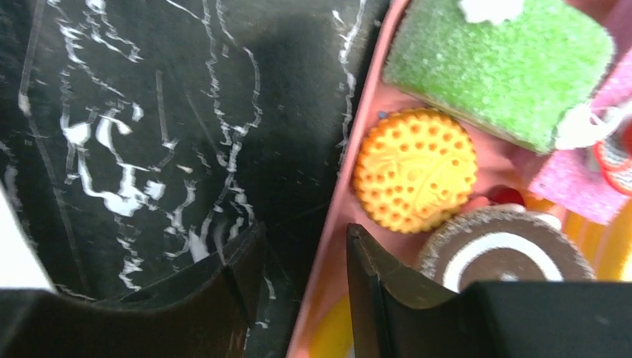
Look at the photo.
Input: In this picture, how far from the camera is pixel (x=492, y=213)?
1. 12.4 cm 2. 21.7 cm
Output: 1
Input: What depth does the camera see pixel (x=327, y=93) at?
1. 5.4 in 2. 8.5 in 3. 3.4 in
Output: 1
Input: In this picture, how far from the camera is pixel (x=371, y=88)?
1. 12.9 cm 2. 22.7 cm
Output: 1
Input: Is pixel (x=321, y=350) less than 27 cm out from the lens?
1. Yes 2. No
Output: 1
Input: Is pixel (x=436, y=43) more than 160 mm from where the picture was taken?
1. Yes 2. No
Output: 2
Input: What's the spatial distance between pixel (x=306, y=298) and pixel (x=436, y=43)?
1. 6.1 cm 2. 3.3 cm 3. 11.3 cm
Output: 3
